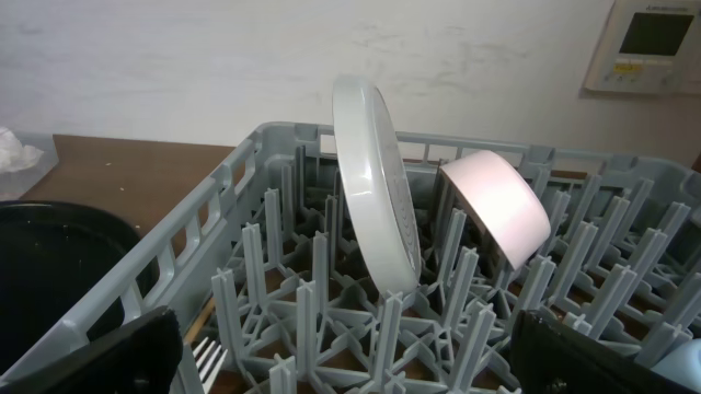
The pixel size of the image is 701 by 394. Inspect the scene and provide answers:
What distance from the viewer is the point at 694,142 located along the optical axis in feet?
1.771

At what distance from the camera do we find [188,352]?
0.174 m

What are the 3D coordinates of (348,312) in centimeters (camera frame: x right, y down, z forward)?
(0.2, 9.5, 29.3)

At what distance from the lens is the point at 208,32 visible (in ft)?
1.701

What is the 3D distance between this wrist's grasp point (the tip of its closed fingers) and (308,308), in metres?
0.130

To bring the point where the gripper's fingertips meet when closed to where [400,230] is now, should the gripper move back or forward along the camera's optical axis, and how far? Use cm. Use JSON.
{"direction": "forward", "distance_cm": 13.4}

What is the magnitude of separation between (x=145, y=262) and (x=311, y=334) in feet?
0.380

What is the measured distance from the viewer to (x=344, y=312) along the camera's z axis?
0.293 meters

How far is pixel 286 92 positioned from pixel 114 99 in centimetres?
28.9

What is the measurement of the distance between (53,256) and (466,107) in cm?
55.4

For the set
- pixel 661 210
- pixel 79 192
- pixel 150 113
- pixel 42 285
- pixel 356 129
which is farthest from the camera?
pixel 150 113

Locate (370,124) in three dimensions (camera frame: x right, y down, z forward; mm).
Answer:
(16, -48, 232)

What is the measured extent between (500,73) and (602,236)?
0.272 m

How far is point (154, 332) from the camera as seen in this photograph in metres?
0.082

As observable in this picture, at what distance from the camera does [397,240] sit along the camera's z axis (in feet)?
0.734

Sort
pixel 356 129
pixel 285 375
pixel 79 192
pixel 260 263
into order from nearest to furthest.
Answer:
pixel 285 375 < pixel 356 129 < pixel 260 263 < pixel 79 192

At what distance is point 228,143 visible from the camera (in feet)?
1.992

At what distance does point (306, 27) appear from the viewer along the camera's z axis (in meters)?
0.506

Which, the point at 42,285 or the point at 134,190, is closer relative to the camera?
the point at 42,285

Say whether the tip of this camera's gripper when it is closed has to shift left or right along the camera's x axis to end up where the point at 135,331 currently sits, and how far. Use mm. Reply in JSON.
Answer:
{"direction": "left", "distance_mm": 45}

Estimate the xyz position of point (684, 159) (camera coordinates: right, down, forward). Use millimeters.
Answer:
(532, -60, 555)

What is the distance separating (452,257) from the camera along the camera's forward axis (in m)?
0.312

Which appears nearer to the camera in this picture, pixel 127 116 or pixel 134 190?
pixel 134 190

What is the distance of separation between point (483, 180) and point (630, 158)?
0.230 m

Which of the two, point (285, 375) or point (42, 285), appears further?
point (42, 285)

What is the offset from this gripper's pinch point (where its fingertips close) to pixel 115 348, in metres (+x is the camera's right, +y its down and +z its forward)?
(-0.045, -0.005, -0.026)

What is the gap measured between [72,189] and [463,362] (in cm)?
54.3
